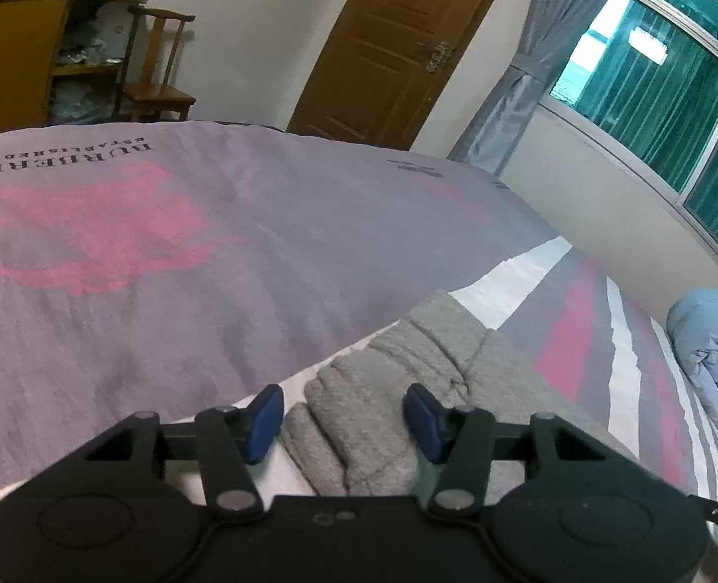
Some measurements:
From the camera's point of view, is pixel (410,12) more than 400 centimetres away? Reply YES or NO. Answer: NO
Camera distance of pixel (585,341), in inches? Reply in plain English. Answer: From the viewpoint of this photo, pixel (585,341) is 15.8 inches away.
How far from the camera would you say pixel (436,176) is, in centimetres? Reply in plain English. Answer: The distance from the camera to pixel (436,176) is 67.7 centimetres.
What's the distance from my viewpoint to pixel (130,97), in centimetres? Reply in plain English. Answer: Relative to the camera, pixel (130,97) sits at a depth of 114.7 centimetres.
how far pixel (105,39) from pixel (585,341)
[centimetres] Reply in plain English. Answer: The actual distance between pixel (105,39) and pixel (585,341) is close to 175.0 centimetres.
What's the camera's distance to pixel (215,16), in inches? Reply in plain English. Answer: Relative to the camera, pixel (215,16) sits at a depth of 53.3 inches.
